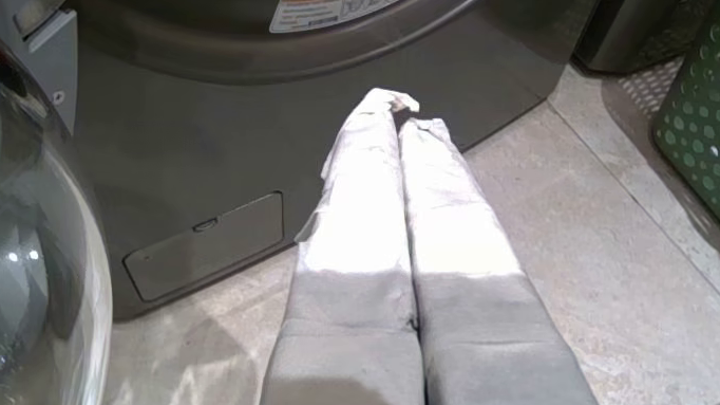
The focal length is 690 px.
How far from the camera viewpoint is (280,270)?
78.2cm

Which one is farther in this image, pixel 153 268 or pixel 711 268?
pixel 711 268

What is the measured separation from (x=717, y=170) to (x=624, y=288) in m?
0.173

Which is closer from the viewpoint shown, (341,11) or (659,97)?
(341,11)

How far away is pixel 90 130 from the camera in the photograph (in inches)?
18.33

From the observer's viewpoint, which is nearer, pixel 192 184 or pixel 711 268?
pixel 192 184

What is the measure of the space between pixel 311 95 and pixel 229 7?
111mm

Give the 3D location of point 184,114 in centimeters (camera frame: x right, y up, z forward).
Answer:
(-13.1, 6.5, 50.5)

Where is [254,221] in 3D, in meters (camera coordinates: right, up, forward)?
(-0.106, -0.018, 0.689)

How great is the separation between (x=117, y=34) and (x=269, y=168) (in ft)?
0.743

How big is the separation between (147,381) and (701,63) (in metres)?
0.682

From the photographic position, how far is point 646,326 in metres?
0.780

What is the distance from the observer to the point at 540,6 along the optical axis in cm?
69.2

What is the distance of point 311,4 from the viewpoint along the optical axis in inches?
21.14

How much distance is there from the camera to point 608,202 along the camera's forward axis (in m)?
0.857

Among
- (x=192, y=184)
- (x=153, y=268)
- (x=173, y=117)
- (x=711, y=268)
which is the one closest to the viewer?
(x=173, y=117)

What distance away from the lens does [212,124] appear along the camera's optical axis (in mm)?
533

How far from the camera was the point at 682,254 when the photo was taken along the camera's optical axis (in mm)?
828

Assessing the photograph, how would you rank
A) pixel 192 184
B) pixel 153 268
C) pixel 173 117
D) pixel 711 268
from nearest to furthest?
1. pixel 173 117
2. pixel 192 184
3. pixel 153 268
4. pixel 711 268

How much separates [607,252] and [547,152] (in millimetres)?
148

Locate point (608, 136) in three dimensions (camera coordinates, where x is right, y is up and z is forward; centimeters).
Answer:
(32.4, 8.7, 90.9)

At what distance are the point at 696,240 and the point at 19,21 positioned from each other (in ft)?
2.576

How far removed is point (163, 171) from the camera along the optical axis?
547 millimetres
